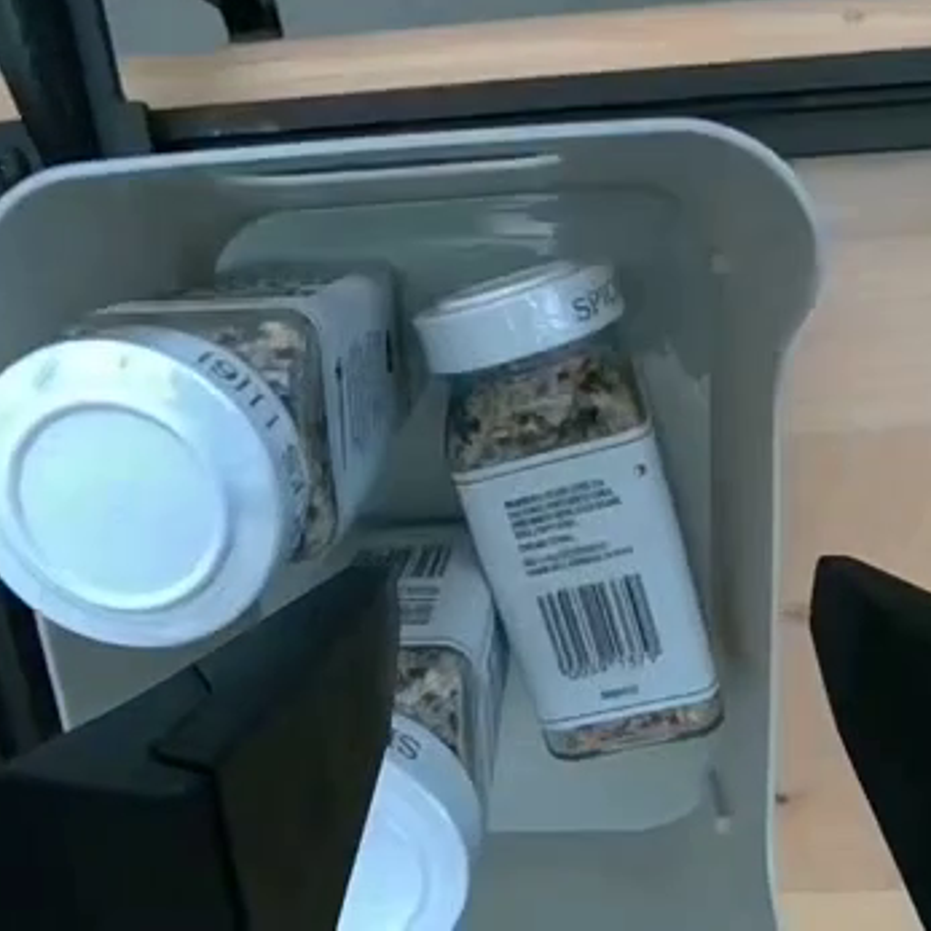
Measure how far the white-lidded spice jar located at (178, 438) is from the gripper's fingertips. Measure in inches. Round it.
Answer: 2 in
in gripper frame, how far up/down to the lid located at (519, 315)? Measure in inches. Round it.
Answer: up: 1 in
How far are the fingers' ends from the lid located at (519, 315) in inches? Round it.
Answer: 3 in
